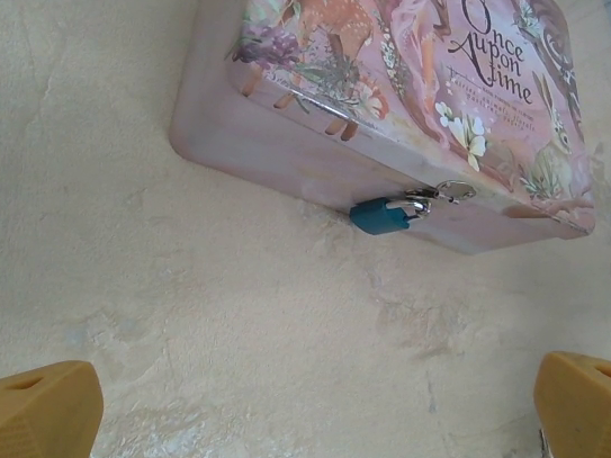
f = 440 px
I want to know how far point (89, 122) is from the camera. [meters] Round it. Somewhere near 0.20 meters.
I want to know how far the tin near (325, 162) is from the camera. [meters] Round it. Somewhere near 0.20 meters.
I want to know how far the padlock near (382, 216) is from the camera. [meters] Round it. Somewhere near 0.24 meters.
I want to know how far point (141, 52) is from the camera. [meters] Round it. Somewhere near 0.22 meters.
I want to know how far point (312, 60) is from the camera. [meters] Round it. Somewhere near 0.16 meters.
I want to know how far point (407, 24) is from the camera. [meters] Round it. Somewhere near 0.20 meters.
